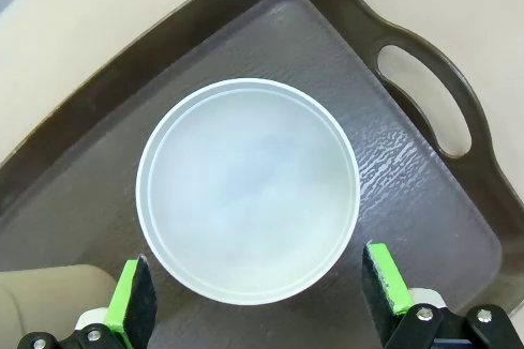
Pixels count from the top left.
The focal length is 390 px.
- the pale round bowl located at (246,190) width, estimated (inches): 4.5
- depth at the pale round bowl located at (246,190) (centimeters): 23.4
